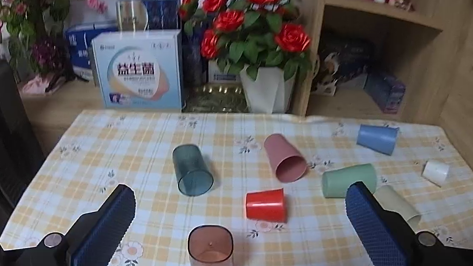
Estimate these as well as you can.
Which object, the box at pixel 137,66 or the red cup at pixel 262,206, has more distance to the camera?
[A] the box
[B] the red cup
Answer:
[A]
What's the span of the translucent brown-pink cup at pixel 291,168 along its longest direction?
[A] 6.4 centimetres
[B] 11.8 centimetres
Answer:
[B]
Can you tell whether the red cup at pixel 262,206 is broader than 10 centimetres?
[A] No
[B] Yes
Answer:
[A]
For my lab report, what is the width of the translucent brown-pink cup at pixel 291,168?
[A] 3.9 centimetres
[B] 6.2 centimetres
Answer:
[B]
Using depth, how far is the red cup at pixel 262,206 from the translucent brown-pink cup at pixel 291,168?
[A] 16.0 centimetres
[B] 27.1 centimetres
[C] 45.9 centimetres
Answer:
[A]
